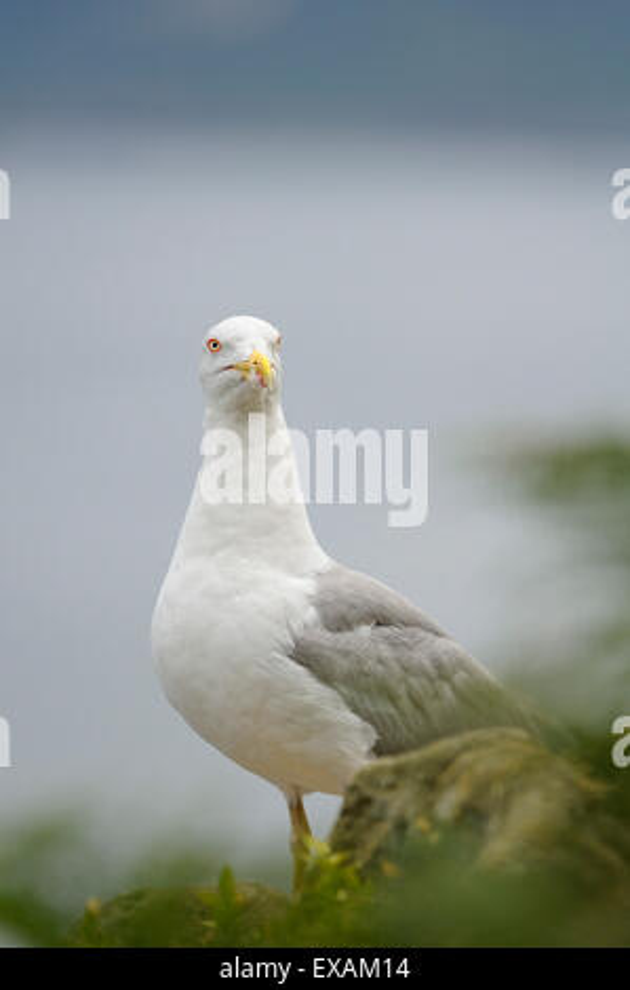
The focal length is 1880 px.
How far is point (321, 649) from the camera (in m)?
1.357
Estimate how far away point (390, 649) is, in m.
1.389
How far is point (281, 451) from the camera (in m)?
1.436
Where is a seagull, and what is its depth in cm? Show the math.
Pixel: (296, 616)
Endpoints: (203, 342), (359, 767)
Size in pixels = √((359 − 203)² + (767 − 342)²) = 453 px
Real size ≈ 33.0 cm
Distance from the camera = focal length × real size ÷ size in pixels = 1880 × 33.0 ÷ 453 = 137.0 cm
